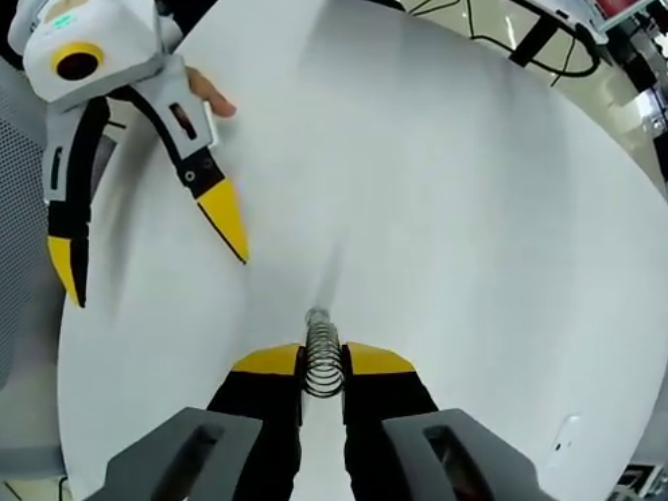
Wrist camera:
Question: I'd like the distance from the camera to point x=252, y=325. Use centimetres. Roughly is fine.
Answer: 20 centimeters

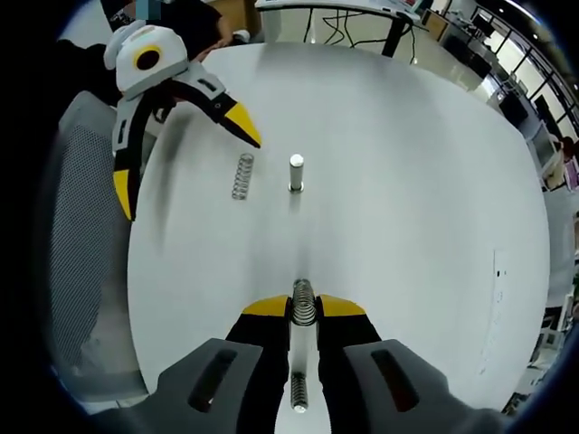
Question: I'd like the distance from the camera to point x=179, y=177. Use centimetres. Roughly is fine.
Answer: 21 centimeters

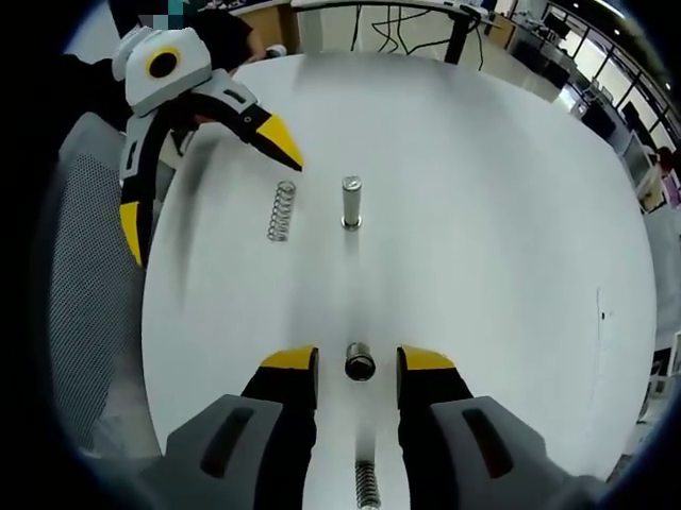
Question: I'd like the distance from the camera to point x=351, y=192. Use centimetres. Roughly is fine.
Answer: 14 centimeters

